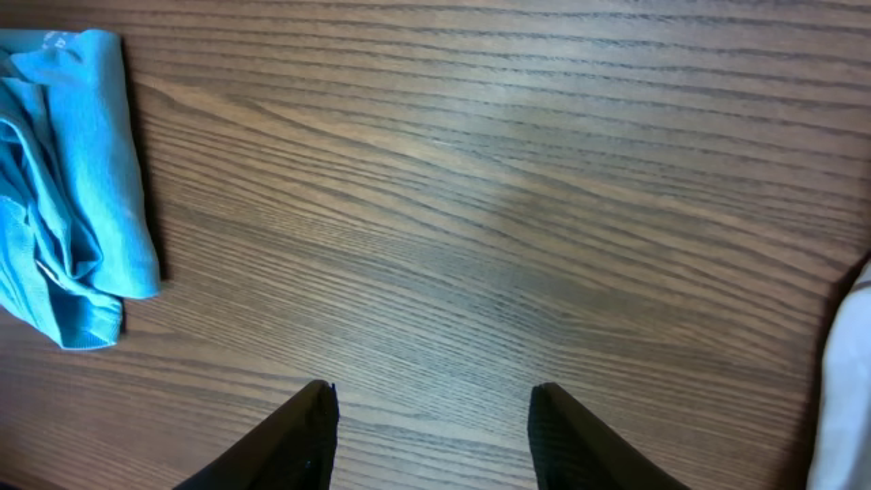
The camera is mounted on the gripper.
Relative to the jaws, the side-to-side position of the blue fabric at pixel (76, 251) is twenty-one centimetres left.
Seen from the camera, the blue fabric lies at a depth of twenty-six centimetres.
